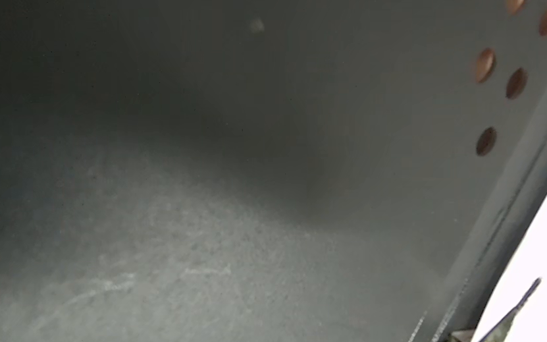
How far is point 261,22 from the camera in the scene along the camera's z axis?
0.228 ft

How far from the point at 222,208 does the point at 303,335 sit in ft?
0.140

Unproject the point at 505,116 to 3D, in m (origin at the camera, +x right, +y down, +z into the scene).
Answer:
(0.059, -0.013, 0.113)

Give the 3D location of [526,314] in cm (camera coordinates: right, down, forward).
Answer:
(10.5, 5.6, 17.4)

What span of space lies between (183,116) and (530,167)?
0.366 ft

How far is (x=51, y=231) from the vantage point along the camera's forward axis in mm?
63

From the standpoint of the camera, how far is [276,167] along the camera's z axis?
0.261 feet

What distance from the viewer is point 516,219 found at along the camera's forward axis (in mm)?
140

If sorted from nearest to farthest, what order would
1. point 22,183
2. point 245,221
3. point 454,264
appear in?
point 22,183 < point 245,221 < point 454,264

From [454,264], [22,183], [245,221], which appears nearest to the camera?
[22,183]

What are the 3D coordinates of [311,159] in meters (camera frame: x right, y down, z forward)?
(0.007, -0.002, 0.083)

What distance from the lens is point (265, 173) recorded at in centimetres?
7.9

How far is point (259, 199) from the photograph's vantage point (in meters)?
0.080

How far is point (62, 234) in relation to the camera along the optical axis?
0.064 metres

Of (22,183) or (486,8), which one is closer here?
(22,183)

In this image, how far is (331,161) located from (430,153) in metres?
0.030

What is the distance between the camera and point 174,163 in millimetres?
69

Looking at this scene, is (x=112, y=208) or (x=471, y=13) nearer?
(x=112, y=208)

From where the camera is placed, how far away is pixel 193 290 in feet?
0.261

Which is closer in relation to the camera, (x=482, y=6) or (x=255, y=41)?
(x=255, y=41)

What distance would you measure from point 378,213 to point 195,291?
0.044 metres

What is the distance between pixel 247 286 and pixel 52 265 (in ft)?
0.117
